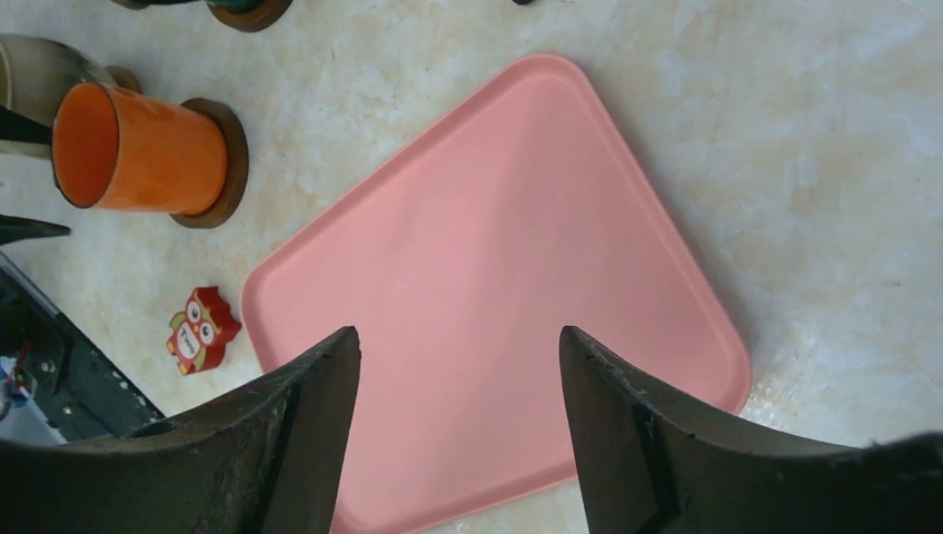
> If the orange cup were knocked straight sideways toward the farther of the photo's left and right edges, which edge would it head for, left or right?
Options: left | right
right
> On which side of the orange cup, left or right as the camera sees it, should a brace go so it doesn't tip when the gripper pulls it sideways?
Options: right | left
right
